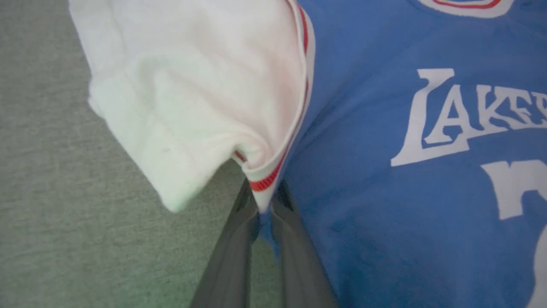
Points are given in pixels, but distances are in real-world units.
**Question:** Between the spot at (136, 197) and the spot at (124, 230), how far is it?
**Answer:** 0.5 inches

**Question:** If I'm looking through this camera, how far away is the spot at (124, 230)?
[A] 5.7 inches
[B] 3.2 inches
[C] 1.8 inches
[D] 1.0 inches
**Answer:** B

**Question:** Between the spot at (124, 185) and the spot at (211, 201), what's the distance?
[A] 0.8 inches
[B] 1.4 inches
[C] 0.2 inches
[D] 0.4 inches
**Answer:** B

**Question:** What is the distance between the camera and the spot at (124, 185)?
[A] 1.7 inches
[B] 3.4 inches
**Answer:** B

**Question:** Compute the depth of the spot at (331, 24) in camera coordinates.
[A] 2.6 inches
[B] 4.6 inches
**Answer:** B

**Question:** I'd like to know the distance between the spot at (359, 164) and the spot at (412, 25).
[A] 8.1 inches
[B] 16.8 inches
[C] 3.9 inches
**Answer:** C

**Question:** Work out which of the spot at (359, 164) and the spot at (412, 25) is closer to the camera.
[A] the spot at (359, 164)
[B] the spot at (412, 25)
**Answer:** A

